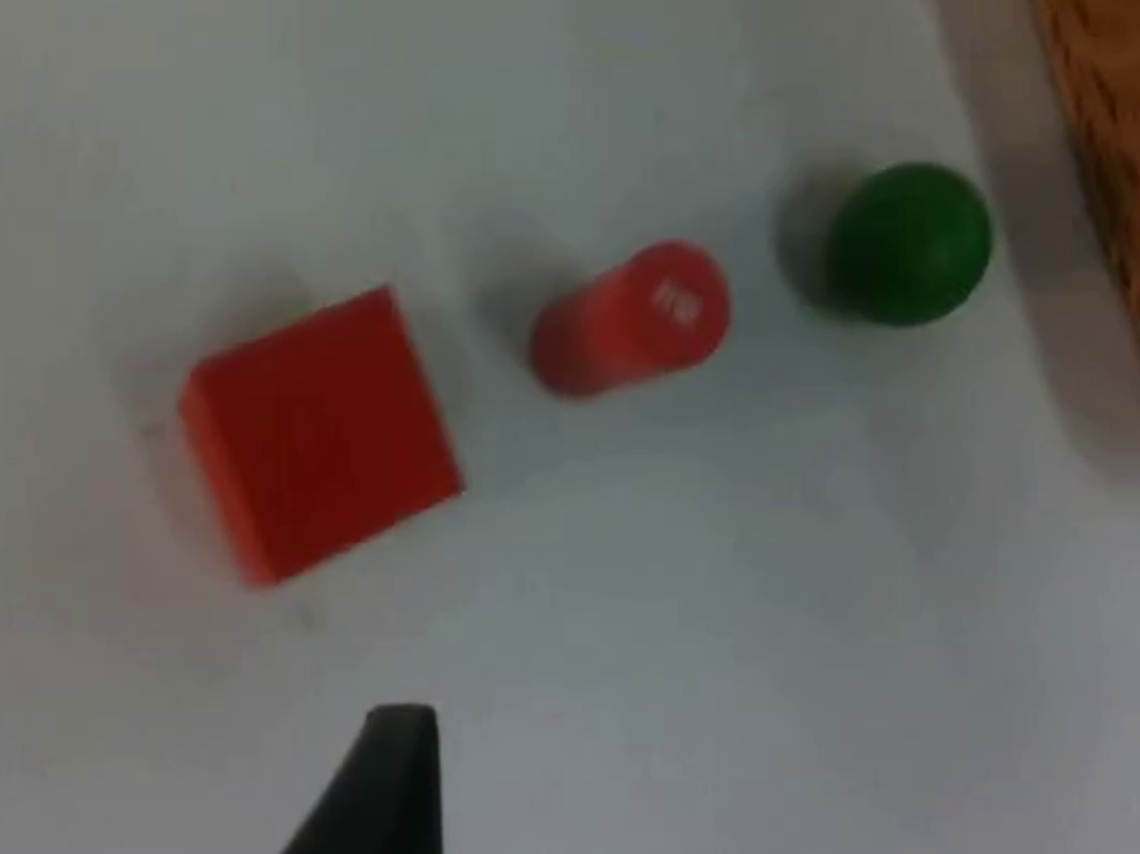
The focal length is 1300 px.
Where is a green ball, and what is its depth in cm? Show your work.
Position in the image: (912, 244)
Edge pixels: (903, 327), (910, 162)
Size in pixels = sqrt((910 - 903)^2 + (327 - 162)^2) = 165 px
Actual size: about 4.5 cm
Distance from the camera = focal length * actual size / size in pixels = 1300 * 4.5 / 165 = 35.5 cm
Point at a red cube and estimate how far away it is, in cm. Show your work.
Position in the image: (321, 435)
Edge pixels: (206, 485), (430, 390)
Size in pixels = sqrt((430 - 206)^2 + (485 - 390)^2) = 243 px
Actual size: about 5.5 cm
Distance from the camera = focal length * actual size / size in pixels = 1300 * 5.5 / 243 = 29.4 cm
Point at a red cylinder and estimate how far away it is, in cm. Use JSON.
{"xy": [634, 316], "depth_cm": 28.5}
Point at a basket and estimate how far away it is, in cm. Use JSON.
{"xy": [1081, 47], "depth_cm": 39.6}
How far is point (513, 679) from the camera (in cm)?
34.1
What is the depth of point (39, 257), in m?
0.323
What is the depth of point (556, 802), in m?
0.340
